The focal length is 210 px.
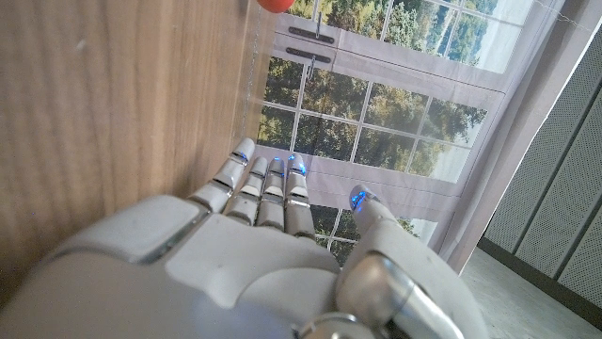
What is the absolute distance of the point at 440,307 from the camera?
55 millimetres

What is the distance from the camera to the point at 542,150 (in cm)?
115.0

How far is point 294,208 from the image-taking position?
12.4cm

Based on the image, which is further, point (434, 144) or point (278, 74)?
point (434, 144)

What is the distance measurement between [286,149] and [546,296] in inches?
56.59

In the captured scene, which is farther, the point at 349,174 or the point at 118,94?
the point at 349,174

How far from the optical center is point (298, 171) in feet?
0.531

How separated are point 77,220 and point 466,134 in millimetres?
870

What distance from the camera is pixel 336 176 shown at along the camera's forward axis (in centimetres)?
68.5

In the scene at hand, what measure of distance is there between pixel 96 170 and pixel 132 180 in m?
0.023

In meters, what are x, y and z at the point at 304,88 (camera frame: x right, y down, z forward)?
(-0.001, -0.235, 0.601)

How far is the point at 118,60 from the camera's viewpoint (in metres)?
0.082

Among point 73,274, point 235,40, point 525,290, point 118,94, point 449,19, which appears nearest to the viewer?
point 73,274

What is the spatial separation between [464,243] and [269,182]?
0.934 m

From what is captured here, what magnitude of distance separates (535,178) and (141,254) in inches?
67.86

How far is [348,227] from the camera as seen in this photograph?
746mm

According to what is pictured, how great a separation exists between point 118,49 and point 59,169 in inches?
1.79

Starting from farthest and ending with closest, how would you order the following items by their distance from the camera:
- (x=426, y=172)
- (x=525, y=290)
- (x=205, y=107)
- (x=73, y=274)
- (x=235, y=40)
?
(x=525, y=290)
(x=426, y=172)
(x=235, y=40)
(x=205, y=107)
(x=73, y=274)

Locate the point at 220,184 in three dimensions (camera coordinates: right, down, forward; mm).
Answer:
(-49, 4, 122)

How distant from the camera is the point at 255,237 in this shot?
0.073m

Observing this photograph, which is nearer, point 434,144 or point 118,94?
point 118,94

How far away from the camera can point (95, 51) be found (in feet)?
0.235

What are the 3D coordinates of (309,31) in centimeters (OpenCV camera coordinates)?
(1.4, -35.9, 56.3)
